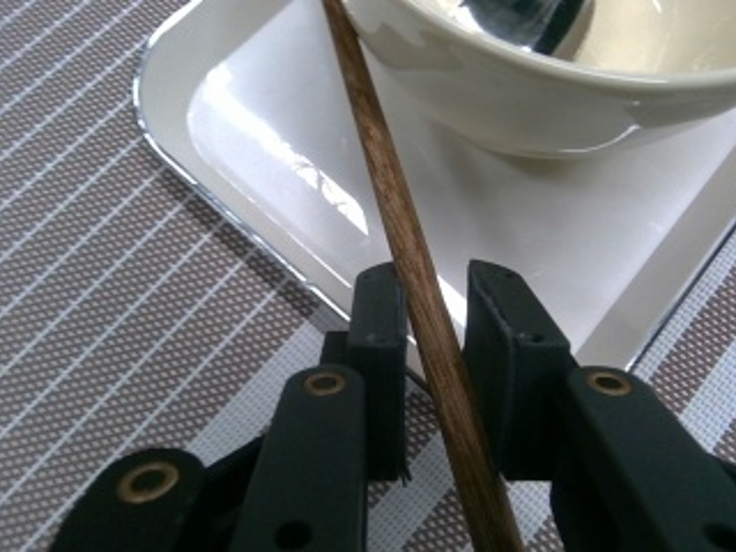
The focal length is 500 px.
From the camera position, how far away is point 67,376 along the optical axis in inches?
5.36

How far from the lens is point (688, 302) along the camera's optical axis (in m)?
0.134

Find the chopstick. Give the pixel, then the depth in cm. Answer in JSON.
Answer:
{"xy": [410, 265], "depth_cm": 9.5}

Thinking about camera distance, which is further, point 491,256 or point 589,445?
point 491,256

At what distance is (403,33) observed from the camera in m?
0.093

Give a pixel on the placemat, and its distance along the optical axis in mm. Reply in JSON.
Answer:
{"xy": [42, 277], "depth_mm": 143}

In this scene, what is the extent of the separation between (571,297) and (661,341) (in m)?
0.027

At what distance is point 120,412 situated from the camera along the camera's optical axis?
0.437 feet

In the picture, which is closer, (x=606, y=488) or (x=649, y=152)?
(x=606, y=488)

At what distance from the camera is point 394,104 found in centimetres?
15.1

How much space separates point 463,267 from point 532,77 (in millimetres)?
65

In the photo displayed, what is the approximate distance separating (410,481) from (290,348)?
4.6cm

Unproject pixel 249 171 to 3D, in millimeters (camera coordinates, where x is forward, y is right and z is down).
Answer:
(148, -34, -31)

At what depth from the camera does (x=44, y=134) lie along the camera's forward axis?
154 millimetres

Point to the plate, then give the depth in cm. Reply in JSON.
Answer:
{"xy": [284, 148], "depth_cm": 14.9}

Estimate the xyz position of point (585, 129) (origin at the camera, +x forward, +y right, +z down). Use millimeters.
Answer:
(95, 42, -28)

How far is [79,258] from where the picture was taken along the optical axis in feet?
0.473

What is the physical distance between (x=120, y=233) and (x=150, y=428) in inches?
2.19

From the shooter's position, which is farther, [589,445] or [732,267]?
[732,267]

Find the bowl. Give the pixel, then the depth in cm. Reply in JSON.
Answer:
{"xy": [546, 93], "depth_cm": 8.4}

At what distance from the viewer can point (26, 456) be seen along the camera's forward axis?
132mm
